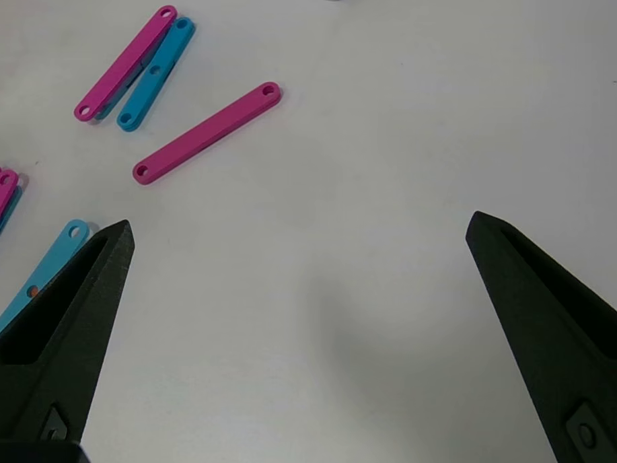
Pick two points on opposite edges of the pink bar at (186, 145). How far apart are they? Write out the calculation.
Actual size ≈ 12.7 cm
Opposite edges: (135, 179), (279, 87)
Size in the image = √((279 − 135)² + (179 − 87)²) = 171 px
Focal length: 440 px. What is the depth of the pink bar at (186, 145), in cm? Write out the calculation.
Depth = focal length × actual size / size in the image = 440 × 12.7 / 171 = 32.7 cm
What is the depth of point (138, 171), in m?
0.329
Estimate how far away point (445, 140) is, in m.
0.291
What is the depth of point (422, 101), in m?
0.306
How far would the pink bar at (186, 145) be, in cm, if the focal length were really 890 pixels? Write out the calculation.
Depth = focal length × actual size / size in the image = 890 × 12.7 / 171 = 66.1 cm
